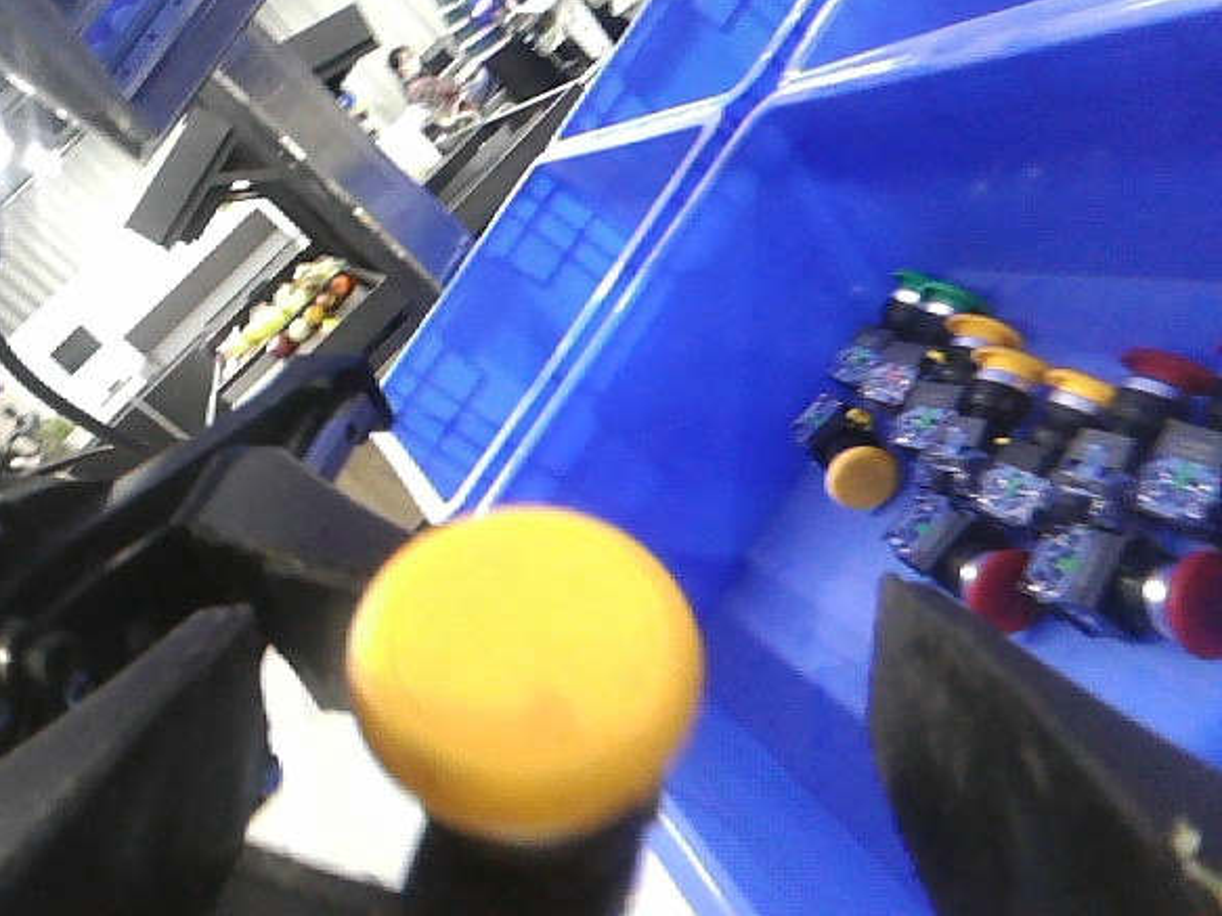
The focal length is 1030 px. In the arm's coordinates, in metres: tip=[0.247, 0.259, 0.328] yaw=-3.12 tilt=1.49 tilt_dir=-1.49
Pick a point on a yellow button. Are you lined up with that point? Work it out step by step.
Yellow button: at (525, 663)
Where the gripper would land if it went straight down: (571, 672)
Error right in the image ≈ 0.003 m
Error up in the image ≈ -0.010 m
Image right, in the arm's axes = (cos(yaw), sin(yaw)) = (cos(-3.12), sin(-3.12)) = (-1.000, -0.022)
Image up, in the arm's axes = (-sin(yaw), cos(yaw)) = (0.022, -1.000)
Move = error right × image right + error up × image up = 0.003 × (-1.000, -0.022) + (-0.010) × (0.022, -1.000) = (-0.003, 0.010) m
Goal = tip + move = (0.247, 0.259) + (-0.003, 0.010) = (0.244, 0.269) m
Distance to move = √((-0.003)² + 0.010²) = 0.010 m
Lined up (within 0.02 m)? 0.010 < 0.02, so yes
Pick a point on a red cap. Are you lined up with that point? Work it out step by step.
Red cap: at (1195, 579)
Where the gripper would land if it went straight down: (571, 672)
Error right in the image ≈ 0.084 m
Error up in the image ≈ 0.207 m
Image right, in the arm's axes = (cos(yaw), sin(yaw)) = (cos(-3.12), sin(-3.12)) = (-1.000, -0.022)
Image up, in the arm's axes = (-sin(yaw), cos(yaw)) = (0.022, -1.000)
Move = error right × image right + error up × image up = 0.084 × (-1.000, -0.022) + 0.207 × (0.022, -1.000) = (-0.079, -0.209) m
Goal = tip + move = (0.247, 0.259) + (-0.079, -0.209) = (0.168, 0.050) m
Distance to move = √((-0.079)² + (-0.209)²) = 0.223 m
Lined up (within 0.02 m)? 0.223 ≥ 0.02, so no
